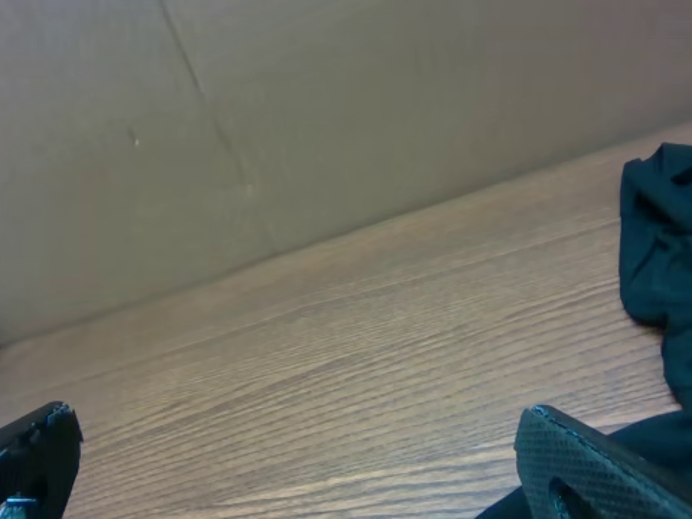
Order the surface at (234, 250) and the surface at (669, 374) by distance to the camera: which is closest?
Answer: the surface at (669, 374)
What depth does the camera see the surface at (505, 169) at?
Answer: 61.7 centimetres
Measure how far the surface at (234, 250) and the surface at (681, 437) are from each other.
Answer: 51.7 centimetres
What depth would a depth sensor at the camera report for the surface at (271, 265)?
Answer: 63.2 centimetres
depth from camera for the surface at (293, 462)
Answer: 32.9 centimetres
